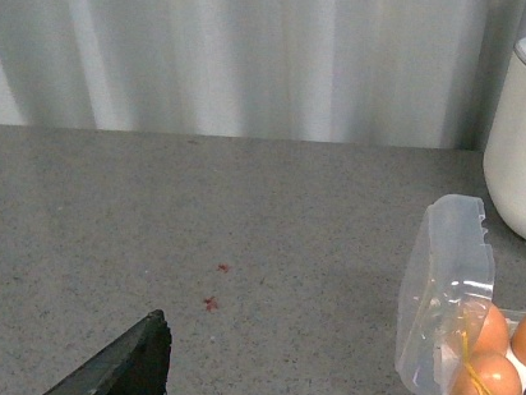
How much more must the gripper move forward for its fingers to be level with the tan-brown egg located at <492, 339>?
16.7 cm.
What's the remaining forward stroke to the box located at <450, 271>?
12.7 cm.
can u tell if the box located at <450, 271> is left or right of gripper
Right.
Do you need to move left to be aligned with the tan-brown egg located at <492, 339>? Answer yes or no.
No.
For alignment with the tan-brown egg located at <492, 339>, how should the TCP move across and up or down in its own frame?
Right: 9.6 cm, down: 15.8 cm.
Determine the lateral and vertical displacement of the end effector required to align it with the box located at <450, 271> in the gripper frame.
Right: 5.1 cm, down: 7.7 cm.
